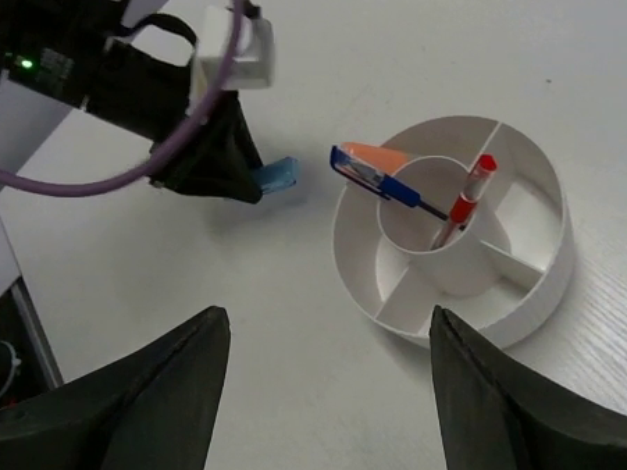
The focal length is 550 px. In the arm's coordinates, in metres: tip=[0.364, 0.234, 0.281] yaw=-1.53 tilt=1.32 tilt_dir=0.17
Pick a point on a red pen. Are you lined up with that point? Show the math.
Red pen: pixel (469, 195)
Where the gripper would land, going straight down: (506, 424)
Gap right in the picture: about 0.014 m (as if seen from straight overhead; perspective puts the point's pixel left of the landing spot)
Gap up in the picture: about 0.103 m
Picture right, in the arm's axes = (cos(yaw), sin(yaw)) = (cos(-1.53), sin(-1.53)) = (0.041, -0.999)
Picture up, in the arm's axes = (-sin(yaw), cos(yaw)) = (0.999, 0.041)
Move = gap right * picture right + gap up * picture up = 0.014 * (0.041, -0.999) + 0.103 * (0.999, 0.041) = (0.103, -0.010) m
Target = tip + move = (0.364, 0.234) + (0.103, -0.010) = (0.467, 0.224) m
Length of the move = sqrt(0.103^2 + (-0.010)^2) = 0.103 m
Lined up (within 0.02 m)? 0.103 >= 0.02, so no
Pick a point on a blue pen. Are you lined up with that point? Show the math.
Blue pen: pixel (389, 188)
Where the gripper would land, going straight down: (506, 424)
Gap right in the picture: about -0.033 m
Gap up in the picture: about 0.122 m
Picture right, in the arm's axes = (cos(yaw), sin(yaw)) = (cos(-1.53), sin(-1.53)) = (0.041, -0.999)
Picture up, in the arm's axes = (-sin(yaw), cos(yaw)) = (0.999, 0.041)
Move = gap right * picture right + gap up * picture up = -0.033 * (0.041, -0.999) + 0.122 * (0.999, 0.041) = (0.121, 0.038) m
Target = tip + move = (0.364, 0.234) + (0.121, 0.038) = (0.485, 0.272) m
Length of the move = sqrt(0.121^2 + 0.038^2) = 0.127 m
Lined up (within 0.02 m)? 0.127 >= 0.02, so no
